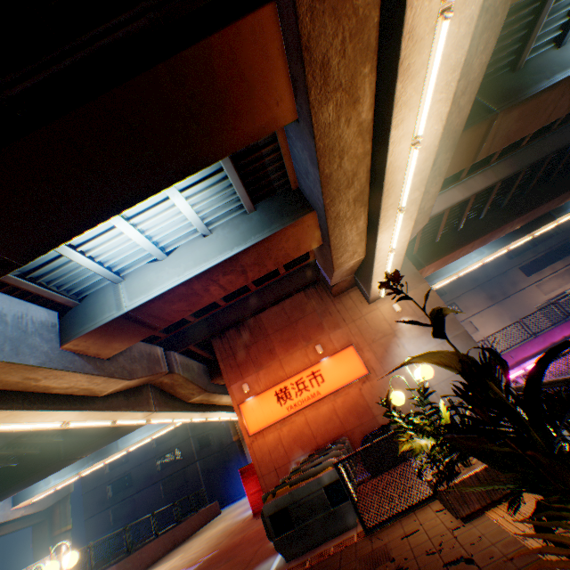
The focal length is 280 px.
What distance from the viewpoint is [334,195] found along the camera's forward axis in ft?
26.0

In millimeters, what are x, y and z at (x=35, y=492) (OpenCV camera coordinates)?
(-21489, 17889, 24516)

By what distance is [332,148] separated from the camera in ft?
21.5

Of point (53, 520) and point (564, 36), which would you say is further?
point (53, 520)

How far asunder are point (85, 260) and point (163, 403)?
10.1 meters

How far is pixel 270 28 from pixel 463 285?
1675 inches

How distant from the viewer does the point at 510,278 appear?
125ft

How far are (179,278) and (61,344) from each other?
4548 mm

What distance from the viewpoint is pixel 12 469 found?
20.1 m

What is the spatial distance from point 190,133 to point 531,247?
49.3 meters

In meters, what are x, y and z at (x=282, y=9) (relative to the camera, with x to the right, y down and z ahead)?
(-0.04, -4.34, 4.49)

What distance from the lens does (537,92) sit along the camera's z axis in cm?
945

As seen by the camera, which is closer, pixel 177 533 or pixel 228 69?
pixel 228 69

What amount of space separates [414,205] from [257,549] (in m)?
10.9

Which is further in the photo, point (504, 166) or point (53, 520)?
point (53, 520)

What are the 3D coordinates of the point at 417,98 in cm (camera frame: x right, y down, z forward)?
(261, -368, 562)

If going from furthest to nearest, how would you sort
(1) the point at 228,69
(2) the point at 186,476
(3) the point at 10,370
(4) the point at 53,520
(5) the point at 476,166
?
(2) the point at 186,476 → (4) the point at 53,520 → (5) the point at 476,166 → (3) the point at 10,370 → (1) the point at 228,69

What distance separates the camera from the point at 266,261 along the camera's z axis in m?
10.7

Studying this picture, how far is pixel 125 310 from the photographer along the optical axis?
9562 millimetres

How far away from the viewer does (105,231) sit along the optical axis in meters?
8.58

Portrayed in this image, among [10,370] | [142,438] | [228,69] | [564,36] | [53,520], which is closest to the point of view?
[228,69]

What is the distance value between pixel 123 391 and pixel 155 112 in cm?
1258

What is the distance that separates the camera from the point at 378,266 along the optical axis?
1180cm
